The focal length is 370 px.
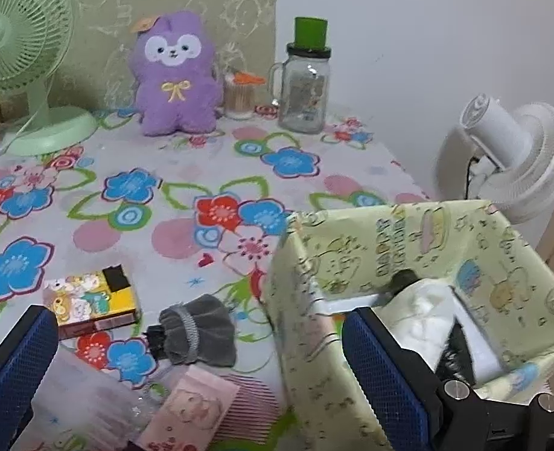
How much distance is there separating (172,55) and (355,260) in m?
0.44

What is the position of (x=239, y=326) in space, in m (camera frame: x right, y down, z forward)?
(-0.028, 0.081, 0.289)

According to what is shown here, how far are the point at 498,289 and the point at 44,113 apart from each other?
649 mm

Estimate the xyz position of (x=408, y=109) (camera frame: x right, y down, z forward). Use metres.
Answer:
(0.302, -0.250, 0.768)

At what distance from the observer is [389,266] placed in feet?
0.96

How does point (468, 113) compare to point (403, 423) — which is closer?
point (403, 423)

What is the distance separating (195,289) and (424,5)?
0.71m

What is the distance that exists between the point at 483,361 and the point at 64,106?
736 millimetres

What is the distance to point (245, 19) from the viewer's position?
0.60 metres

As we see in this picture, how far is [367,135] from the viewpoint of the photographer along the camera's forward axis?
624 mm

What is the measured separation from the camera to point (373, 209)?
0.853ft

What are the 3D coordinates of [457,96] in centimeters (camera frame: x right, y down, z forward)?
(44.0, -28.8, 76.9)

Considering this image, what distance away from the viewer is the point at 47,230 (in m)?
0.35

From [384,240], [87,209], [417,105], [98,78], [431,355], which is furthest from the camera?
[417,105]

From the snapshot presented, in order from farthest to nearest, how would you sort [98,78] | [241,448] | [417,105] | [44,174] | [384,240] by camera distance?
[417,105] → [98,78] → [44,174] → [384,240] → [241,448]

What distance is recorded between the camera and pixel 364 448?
137 mm

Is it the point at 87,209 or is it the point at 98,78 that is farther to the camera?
the point at 98,78

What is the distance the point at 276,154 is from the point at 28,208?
0.34m

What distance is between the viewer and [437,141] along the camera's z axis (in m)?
0.83

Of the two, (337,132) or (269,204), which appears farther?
(337,132)

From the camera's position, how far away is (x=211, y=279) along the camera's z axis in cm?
32.6

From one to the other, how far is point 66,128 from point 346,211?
48.2 cm

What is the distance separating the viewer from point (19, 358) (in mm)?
73
